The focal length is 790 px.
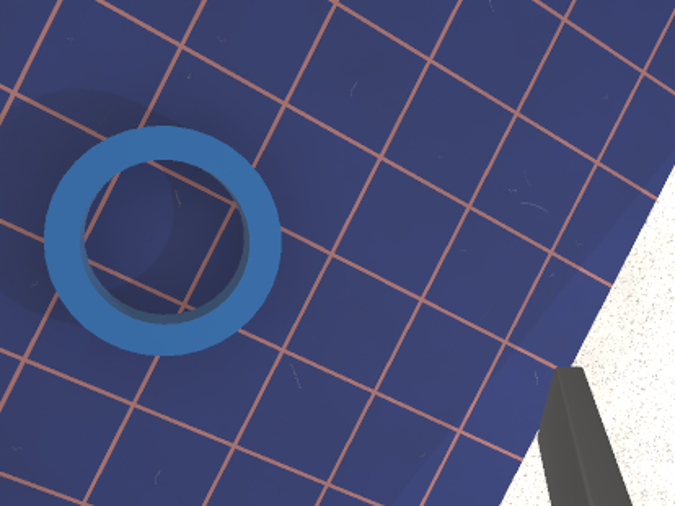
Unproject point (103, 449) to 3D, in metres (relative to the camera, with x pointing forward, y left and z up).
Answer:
(0.393, 0.116, -0.098)

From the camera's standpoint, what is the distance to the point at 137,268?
1.270 ft

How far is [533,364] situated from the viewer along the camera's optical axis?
1.447 feet

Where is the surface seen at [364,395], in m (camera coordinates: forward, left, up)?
(0.421, -0.014, -0.076)

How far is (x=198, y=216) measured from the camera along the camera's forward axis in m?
0.391

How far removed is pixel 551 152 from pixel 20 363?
29.3 cm

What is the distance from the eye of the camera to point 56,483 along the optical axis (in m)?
0.390

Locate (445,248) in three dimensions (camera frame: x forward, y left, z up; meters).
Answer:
(0.421, -0.058, 0.002)

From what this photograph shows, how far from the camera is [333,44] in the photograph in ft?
1.298

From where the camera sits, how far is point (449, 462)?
436mm

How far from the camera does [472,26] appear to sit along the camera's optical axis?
410mm

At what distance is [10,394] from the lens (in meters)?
0.381

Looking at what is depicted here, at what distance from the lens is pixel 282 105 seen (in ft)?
1.291
